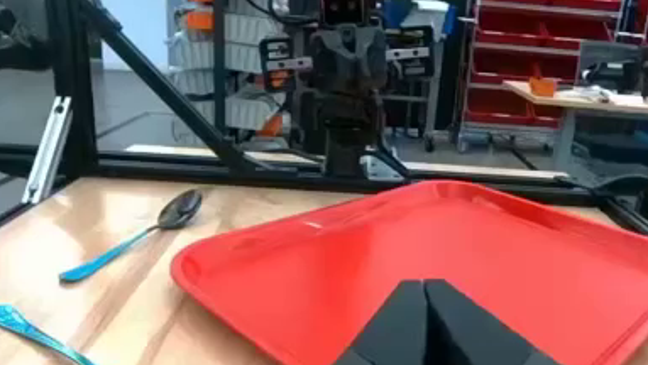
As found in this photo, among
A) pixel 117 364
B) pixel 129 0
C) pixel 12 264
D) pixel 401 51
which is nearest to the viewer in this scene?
pixel 117 364

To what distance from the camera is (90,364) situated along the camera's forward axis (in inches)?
14.52

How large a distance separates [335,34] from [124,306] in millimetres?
329

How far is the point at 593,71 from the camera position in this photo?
2573 millimetres

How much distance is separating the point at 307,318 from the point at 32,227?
33.4 cm

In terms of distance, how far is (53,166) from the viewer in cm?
68.3

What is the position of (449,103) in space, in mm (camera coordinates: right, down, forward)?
(1031, -641, 4432)

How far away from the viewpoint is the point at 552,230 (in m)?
0.630

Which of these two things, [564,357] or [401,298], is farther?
[564,357]

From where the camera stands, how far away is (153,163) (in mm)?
777

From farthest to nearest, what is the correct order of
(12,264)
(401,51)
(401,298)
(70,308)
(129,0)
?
(129,0) → (401,51) → (12,264) → (70,308) → (401,298)

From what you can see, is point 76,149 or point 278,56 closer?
point 278,56

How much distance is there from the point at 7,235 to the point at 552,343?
0.524 meters

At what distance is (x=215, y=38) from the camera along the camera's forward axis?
264.0cm

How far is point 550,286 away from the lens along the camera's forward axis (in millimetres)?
499

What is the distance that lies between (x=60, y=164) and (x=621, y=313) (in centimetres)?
68.1

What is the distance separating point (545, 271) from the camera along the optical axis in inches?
20.86

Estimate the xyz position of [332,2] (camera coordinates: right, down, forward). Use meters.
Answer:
(0.010, -0.191, 0.590)

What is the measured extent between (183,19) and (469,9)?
249.2 cm

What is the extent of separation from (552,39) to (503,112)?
665mm

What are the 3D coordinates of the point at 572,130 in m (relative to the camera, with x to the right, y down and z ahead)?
(1.298, -0.269, 2.759)

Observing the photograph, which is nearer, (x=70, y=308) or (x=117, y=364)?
(x=117, y=364)

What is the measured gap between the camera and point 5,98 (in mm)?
3954
